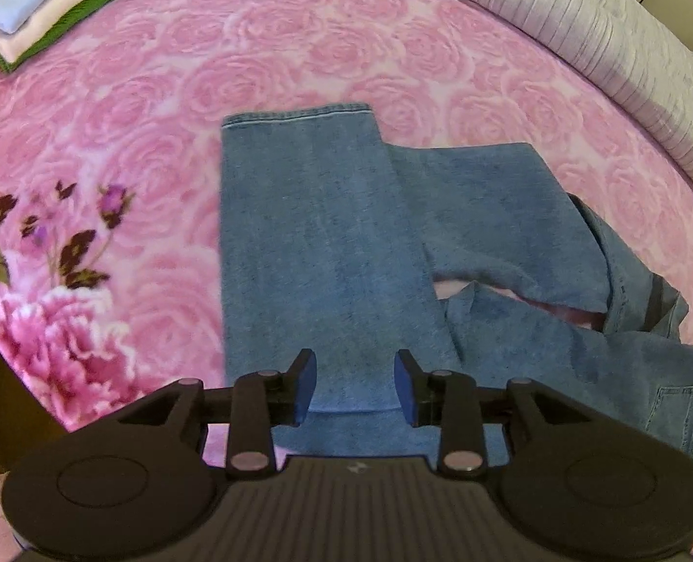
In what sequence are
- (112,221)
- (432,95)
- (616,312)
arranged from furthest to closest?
(432,95) → (616,312) → (112,221)

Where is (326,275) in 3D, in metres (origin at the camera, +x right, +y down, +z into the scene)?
(-0.018, -0.004, 0.314)

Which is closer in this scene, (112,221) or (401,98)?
(112,221)

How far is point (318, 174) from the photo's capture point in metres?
0.342

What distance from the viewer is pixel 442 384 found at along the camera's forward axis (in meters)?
0.100

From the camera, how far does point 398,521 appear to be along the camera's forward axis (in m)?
0.047

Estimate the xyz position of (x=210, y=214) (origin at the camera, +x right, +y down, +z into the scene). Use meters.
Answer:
(-0.126, -0.061, 0.313)

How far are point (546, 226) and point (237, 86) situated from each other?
390mm

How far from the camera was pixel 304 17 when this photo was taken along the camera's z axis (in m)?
0.405

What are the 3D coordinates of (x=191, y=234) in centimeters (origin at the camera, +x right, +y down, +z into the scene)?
(-14.0, -4.2, 30.5)

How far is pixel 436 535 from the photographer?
0.044m

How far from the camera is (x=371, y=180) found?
1.142 ft

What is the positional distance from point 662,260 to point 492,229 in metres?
0.339

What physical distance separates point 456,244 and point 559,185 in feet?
0.607

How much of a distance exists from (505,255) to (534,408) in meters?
0.300

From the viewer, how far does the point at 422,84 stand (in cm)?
39.8

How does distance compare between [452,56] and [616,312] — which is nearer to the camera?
[616,312]

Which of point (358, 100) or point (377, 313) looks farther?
point (358, 100)

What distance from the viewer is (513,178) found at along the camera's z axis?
37.4cm

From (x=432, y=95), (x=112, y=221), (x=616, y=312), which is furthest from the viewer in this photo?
(x=432, y=95)

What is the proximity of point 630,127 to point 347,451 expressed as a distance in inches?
26.62

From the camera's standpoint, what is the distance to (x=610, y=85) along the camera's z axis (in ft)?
1.423

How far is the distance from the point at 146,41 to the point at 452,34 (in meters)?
0.444
